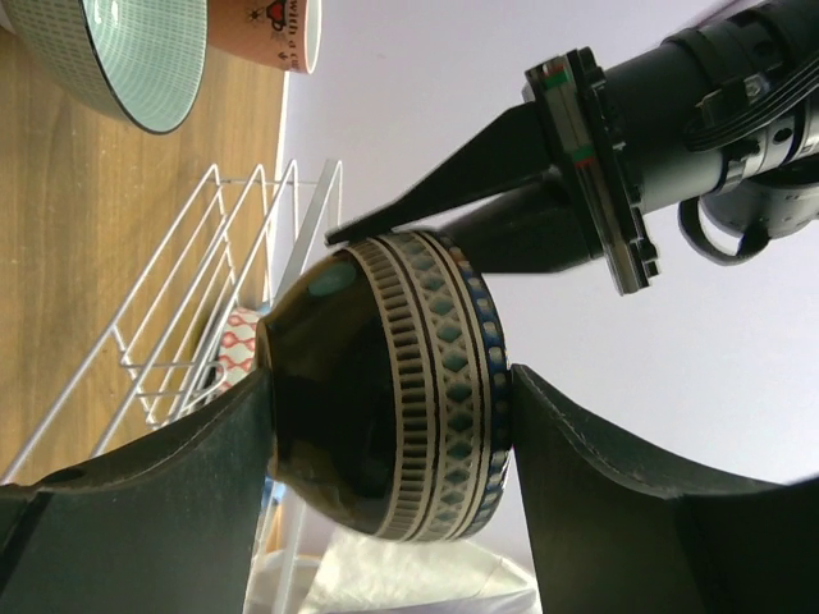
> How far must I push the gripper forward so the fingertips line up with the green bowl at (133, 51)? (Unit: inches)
6.7
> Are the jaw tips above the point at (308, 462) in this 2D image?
yes
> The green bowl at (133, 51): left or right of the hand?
left
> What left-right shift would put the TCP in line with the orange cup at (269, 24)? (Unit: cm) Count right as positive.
-9.4
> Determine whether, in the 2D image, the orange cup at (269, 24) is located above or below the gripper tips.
above
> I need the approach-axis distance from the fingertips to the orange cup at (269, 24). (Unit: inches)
11.9
